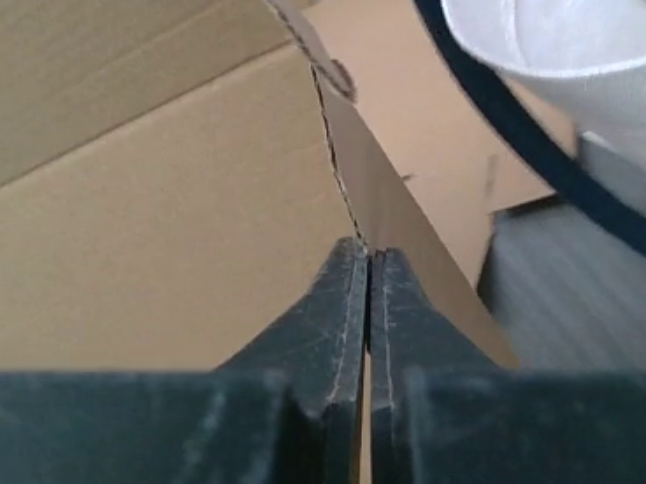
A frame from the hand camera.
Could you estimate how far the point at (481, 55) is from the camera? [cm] 18.5 cm.
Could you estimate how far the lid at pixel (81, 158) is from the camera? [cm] 18.6 cm.
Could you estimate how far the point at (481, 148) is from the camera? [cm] 45.5 cm.
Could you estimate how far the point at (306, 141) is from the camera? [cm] 17.5 cm.
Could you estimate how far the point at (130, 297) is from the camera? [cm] 22.5 cm.
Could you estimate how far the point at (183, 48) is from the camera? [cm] 15.8 cm.
